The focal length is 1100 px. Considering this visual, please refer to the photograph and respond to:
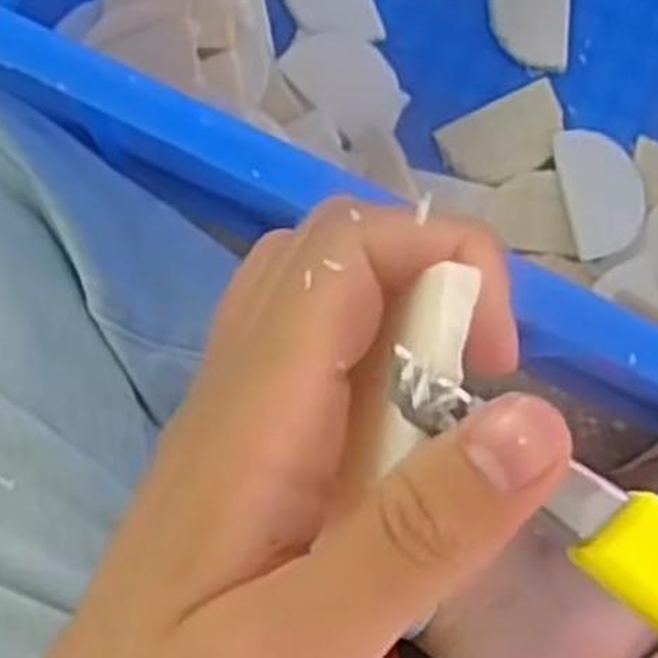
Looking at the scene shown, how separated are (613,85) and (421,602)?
1.568ft

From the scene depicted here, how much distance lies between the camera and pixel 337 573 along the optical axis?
160 mm

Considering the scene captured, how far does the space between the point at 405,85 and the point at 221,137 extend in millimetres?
241

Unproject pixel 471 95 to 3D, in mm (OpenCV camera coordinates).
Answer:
(76, -124, 580)

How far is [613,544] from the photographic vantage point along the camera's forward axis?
17.7cm

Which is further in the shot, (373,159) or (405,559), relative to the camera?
(373,159)

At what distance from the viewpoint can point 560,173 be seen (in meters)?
0.573

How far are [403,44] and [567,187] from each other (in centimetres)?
11.6

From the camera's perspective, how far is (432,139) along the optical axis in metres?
0.579

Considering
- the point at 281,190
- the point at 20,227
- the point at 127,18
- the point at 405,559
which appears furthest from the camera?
the point at 127,18

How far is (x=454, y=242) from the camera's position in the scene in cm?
18.2

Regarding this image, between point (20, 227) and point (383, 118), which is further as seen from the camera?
point (383, 118)

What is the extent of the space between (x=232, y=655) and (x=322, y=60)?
1.506 ft

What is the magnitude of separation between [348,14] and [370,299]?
0.431m

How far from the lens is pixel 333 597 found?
15.8 cm

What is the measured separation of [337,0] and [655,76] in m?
0.176

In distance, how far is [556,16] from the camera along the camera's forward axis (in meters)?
0.582

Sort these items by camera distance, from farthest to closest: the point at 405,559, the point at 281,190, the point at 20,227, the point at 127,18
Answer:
the point at 127,18 > the point at 20,227 > the point at 281,190 > the point at 405,559

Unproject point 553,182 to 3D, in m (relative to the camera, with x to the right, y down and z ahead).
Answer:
(0.118, -0.077, 0.573)

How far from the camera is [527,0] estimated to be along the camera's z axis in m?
0.582

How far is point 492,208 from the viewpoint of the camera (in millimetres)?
575

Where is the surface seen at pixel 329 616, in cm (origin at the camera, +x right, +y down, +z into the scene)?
(0.0, 4.1, 15.8)
